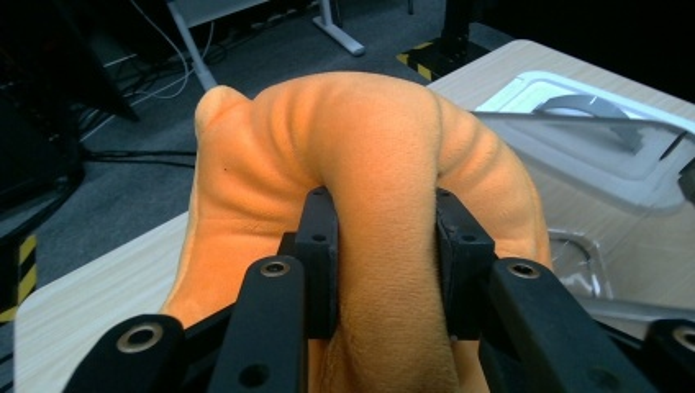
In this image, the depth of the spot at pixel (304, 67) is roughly 183.7 cm.
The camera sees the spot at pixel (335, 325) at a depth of 8.2 cm.
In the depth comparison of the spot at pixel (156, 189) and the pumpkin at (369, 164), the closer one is the pumpkin at (369, 164).
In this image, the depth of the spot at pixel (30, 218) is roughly 132.2 cm.
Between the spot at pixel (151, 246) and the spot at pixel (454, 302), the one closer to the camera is the spot at pixel (454, 302).
